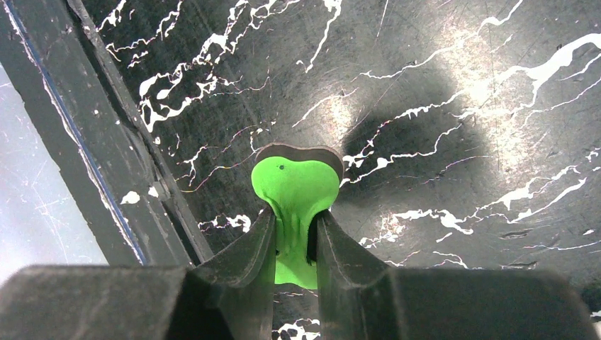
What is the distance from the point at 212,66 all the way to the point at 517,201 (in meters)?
0.227

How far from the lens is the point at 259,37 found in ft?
0.706

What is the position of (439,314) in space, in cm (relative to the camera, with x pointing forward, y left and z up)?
(3.1, -1.4, -1.5)

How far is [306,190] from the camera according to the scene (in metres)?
0.121

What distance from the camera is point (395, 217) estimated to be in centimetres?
21.1

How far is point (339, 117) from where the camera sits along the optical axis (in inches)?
8.18

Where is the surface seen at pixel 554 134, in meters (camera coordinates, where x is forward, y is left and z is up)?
(0.165, -0.138, 0.021)

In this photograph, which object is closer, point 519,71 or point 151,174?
point 519,71

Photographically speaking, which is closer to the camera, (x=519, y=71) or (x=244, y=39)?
(x=519, y=71)

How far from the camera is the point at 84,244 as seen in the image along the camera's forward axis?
14.07 inches

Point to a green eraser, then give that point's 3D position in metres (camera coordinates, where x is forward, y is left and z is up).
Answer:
(294, 180), at (0.120, 0.003, -0.003)

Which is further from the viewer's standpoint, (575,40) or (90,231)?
(90,231)

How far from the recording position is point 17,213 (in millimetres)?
399

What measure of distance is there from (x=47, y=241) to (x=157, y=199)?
8.37 inches

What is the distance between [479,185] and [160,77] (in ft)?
0.833

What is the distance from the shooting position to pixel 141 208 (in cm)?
30.9

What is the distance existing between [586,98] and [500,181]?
2.27 inches

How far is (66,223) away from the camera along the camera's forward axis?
1.183ft
